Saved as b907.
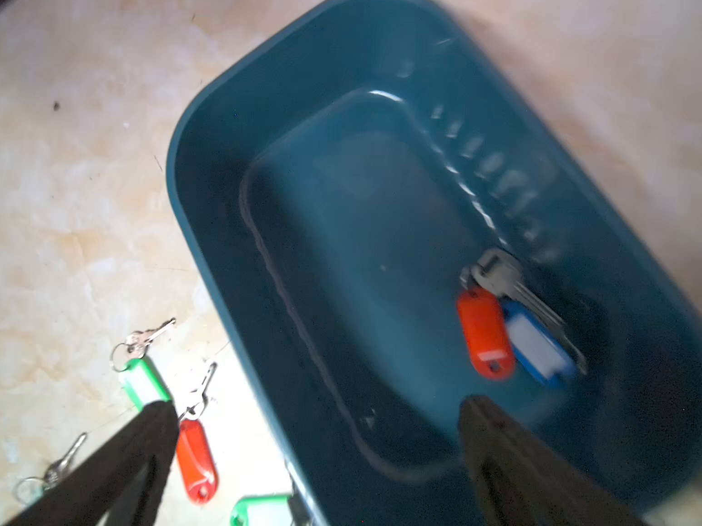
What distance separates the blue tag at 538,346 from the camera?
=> Somewhere near 17.2cm.
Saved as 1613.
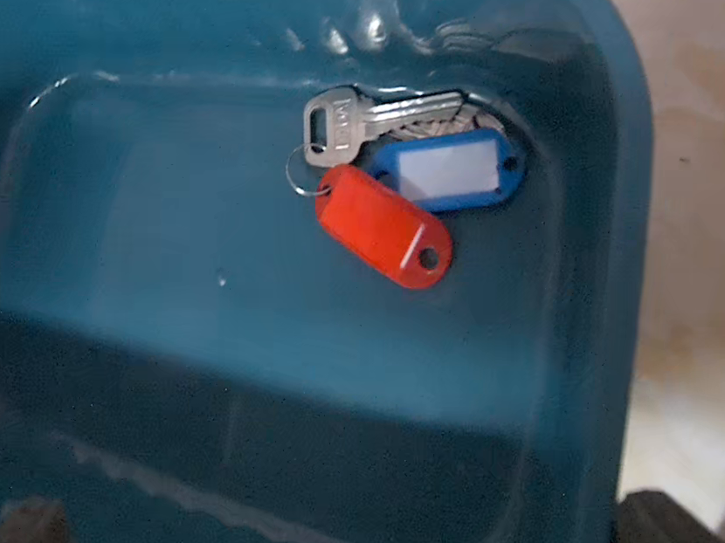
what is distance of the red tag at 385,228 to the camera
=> The camera is 17.3cm from the red tag at 385,228.
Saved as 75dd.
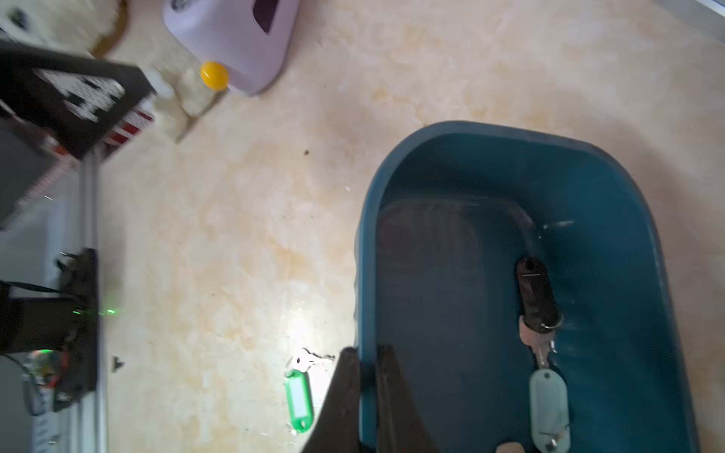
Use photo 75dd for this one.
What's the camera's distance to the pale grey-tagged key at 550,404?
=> About 17.4cm from the camera.
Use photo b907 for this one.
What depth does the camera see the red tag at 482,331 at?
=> Close to 17.3cm.
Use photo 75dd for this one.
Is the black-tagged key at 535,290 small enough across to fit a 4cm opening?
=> Yes
